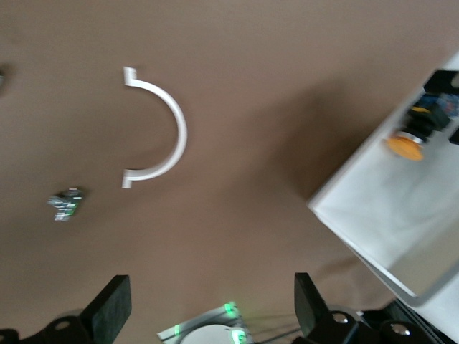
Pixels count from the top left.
1. Across and up/down, how far is the curved plastic strip from where the TCP is pointing?
left 0.16 metres; up 0.04 metres
2. How much reach is still needed along the approach axis to get level with the curved plastic strip?
0.31 metres
